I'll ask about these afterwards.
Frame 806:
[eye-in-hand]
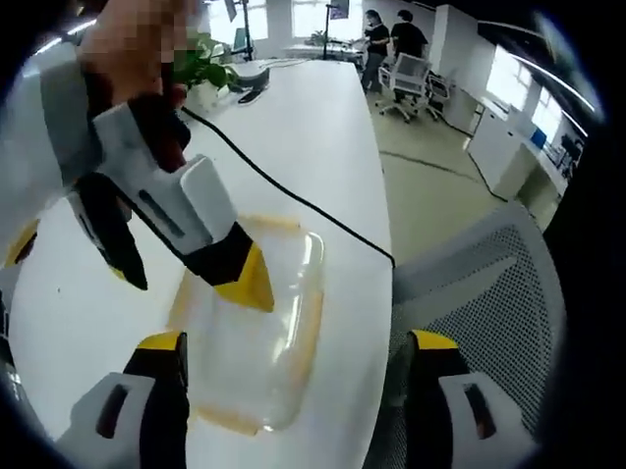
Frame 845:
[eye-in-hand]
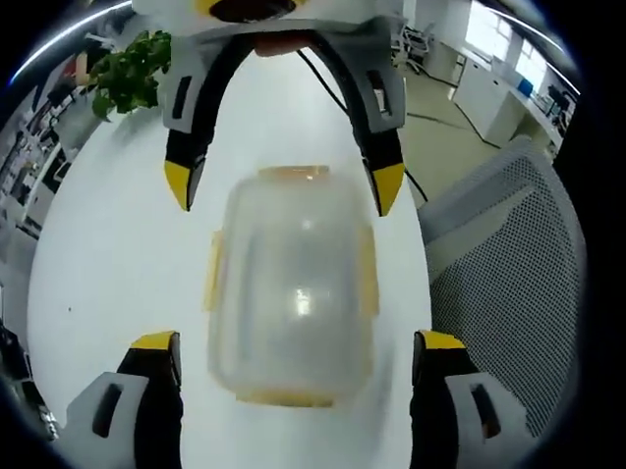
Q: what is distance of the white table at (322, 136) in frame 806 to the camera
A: About 0.413 m.
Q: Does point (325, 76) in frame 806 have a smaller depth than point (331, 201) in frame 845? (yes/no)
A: No.
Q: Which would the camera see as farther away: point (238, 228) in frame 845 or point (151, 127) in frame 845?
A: Point (151, 127) in frame 845.
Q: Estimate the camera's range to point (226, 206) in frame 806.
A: About 0.072 m.
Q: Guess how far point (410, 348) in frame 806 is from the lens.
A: About 0.089 m.
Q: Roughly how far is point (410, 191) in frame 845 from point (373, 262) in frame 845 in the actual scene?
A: About 0.116 m.
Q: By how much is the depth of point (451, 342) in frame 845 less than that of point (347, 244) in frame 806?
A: 0.189 m.
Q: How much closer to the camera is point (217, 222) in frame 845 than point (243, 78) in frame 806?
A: 0.369 m.
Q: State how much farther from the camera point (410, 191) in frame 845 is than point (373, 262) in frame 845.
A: About 0.041 m.
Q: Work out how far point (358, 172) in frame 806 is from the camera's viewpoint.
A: About 0.350 m.
